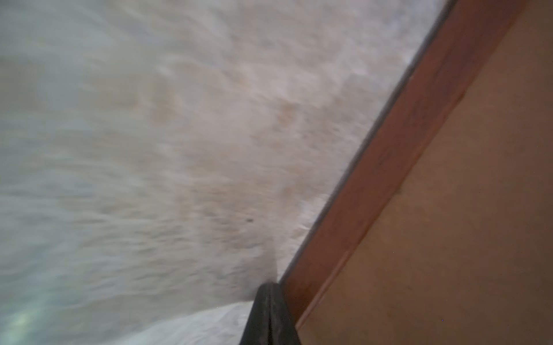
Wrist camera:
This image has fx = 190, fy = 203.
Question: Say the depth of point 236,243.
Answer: It's 7.4cm away.

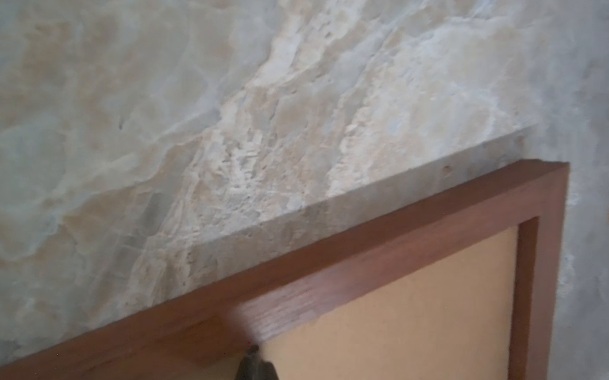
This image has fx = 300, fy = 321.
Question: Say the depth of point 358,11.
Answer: It's 9.3cm away.

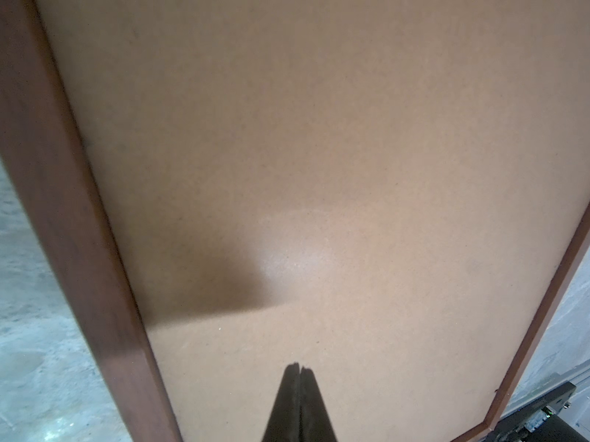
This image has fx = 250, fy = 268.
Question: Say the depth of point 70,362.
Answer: It's 9.5cm away.

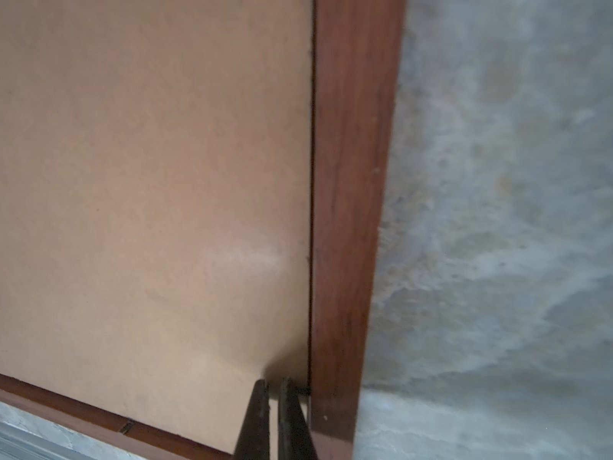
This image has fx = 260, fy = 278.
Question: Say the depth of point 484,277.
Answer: It's 7.4cm away.

